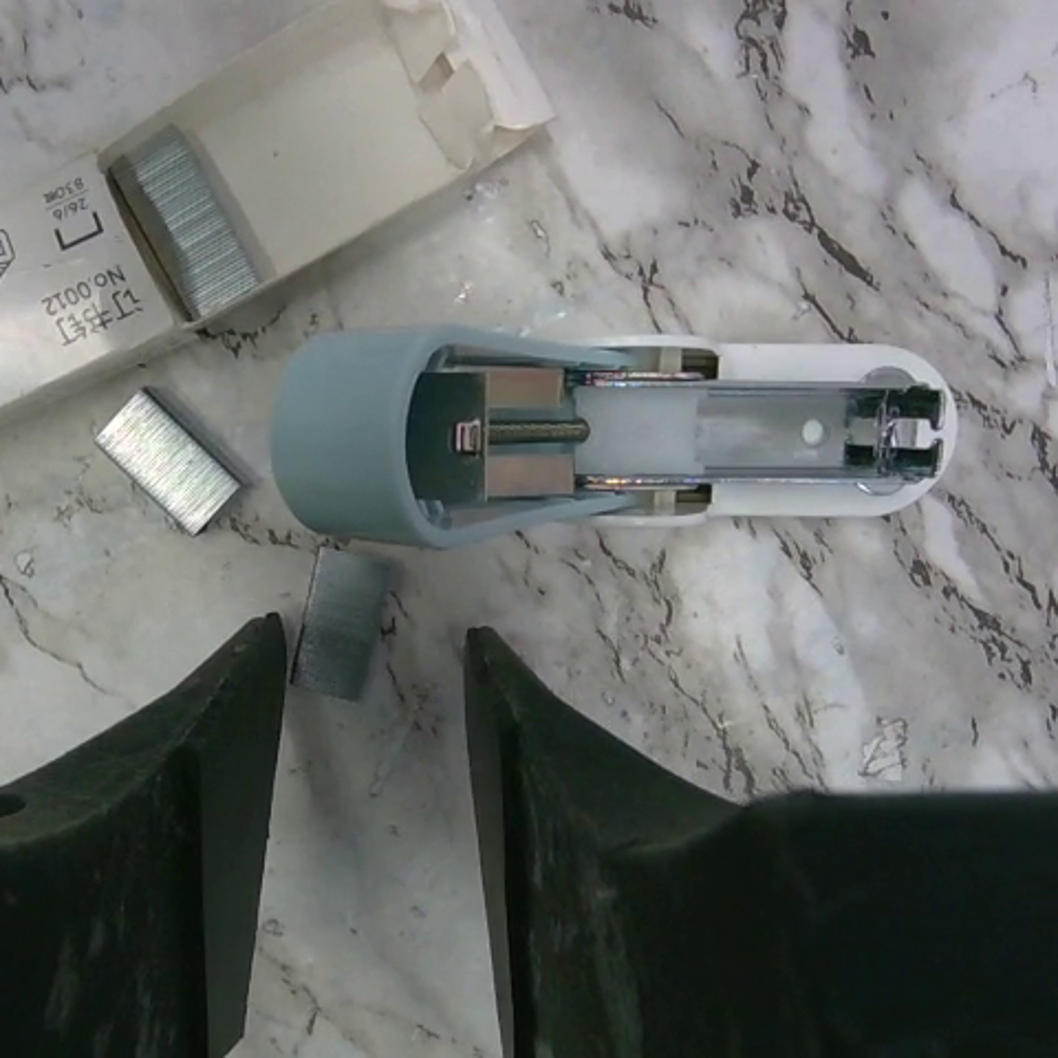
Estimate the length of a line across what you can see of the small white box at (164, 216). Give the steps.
True size ≈ 3.1 cm
Edge pixels: (121, 139), (219, 312)
Apparent size = √((219 − 121)² + (312 − 139)²) = 199 px
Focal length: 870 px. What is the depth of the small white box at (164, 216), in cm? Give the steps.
Depth = focal length × true size ÷ apparent size = 870 × 3.1 ÷ 199 = 13.6 cm
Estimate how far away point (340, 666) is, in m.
0.153
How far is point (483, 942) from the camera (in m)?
0.160
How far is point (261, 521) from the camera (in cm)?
15.2
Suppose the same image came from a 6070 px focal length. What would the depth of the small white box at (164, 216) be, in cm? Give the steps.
Depth = focal length × true size ÷ apparent size = 6070 × 3.1 ÷ 199 = 94.6 cm
